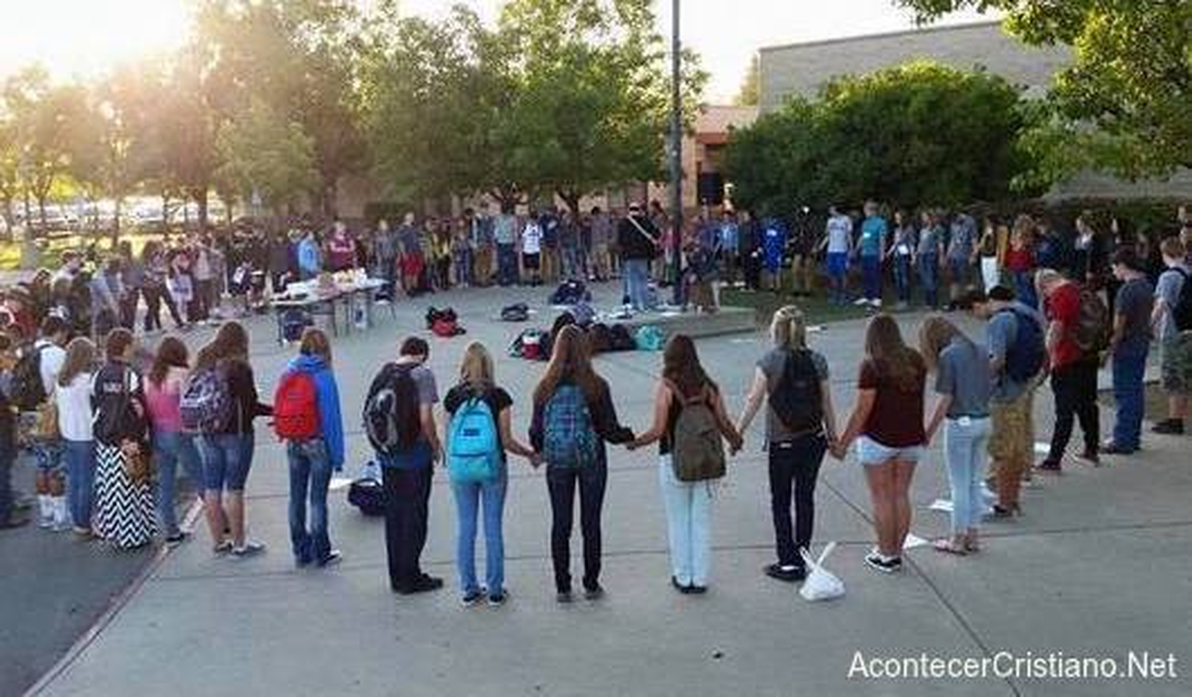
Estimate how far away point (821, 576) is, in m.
7.484
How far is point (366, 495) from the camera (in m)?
9.645
